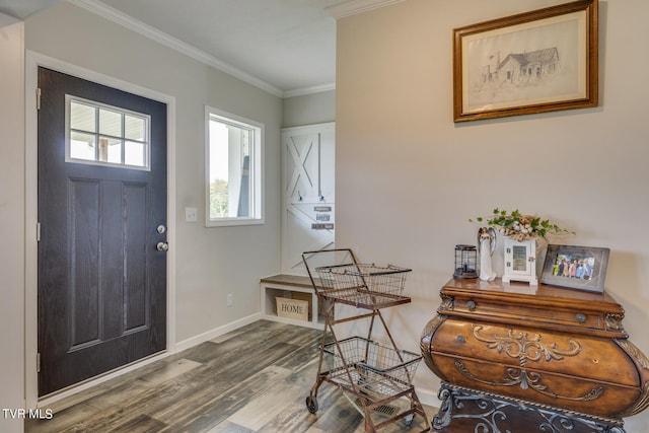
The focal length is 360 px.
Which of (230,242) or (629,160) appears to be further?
(230,242)

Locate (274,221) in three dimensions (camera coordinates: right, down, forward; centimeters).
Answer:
(-60, 6, 427)

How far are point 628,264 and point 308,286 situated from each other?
2.61 m

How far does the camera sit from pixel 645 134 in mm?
1722

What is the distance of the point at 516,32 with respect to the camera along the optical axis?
1.96 m

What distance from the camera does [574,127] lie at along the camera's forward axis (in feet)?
6.09

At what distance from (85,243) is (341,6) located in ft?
7.81

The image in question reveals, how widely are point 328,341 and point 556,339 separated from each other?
2092 mm

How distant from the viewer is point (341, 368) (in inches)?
90.2

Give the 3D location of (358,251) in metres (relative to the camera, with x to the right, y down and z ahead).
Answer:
(0.24, 0.25, 2.47)

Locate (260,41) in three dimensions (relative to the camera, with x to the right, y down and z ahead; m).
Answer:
(-0.55, -1.49, 3.01)

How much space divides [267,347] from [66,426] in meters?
1.53

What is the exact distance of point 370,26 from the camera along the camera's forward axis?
7.87 ft

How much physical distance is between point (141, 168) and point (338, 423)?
7.50ft

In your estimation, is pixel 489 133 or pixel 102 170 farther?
pixel 102 170

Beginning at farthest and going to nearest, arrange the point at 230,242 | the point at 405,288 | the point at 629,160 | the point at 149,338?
the point at 230,242
the point at 149,338
the point at 405,288
the point at 629,160

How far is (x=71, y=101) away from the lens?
92.6 inches

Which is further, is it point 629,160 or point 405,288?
point 405,288

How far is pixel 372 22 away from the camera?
7.84 feet

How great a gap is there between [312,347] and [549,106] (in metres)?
2.56

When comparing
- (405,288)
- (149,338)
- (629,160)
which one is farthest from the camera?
(149,338)

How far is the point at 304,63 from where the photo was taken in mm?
3469

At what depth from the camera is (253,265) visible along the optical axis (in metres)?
3.93
